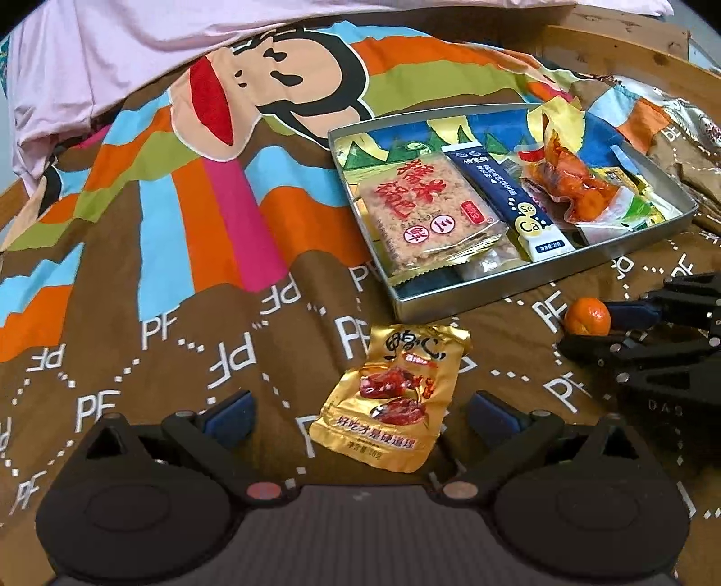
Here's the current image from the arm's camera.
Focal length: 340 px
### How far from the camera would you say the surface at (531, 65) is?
Close to 0.431 m.

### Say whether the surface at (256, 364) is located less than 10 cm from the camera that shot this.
No.

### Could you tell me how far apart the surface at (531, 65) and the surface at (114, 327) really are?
Roughly 0.719 m.

